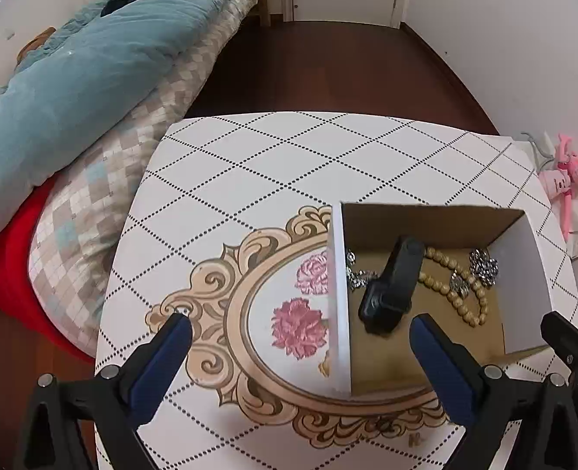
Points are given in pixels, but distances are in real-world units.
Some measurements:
From the spot at pixel column 251, row 13 to the spot at pixel column 254, row 23 it is 93 millimeters.
The Euclidean distance from the spot at pixel column 375, row 412 to the spot at pixel column 332, row 345 measures 75 millimeters.
The actual distance between the spot at pixel column 425, row 333 and the spot at pixel column 112, row 75 is close to 420 millimeters.
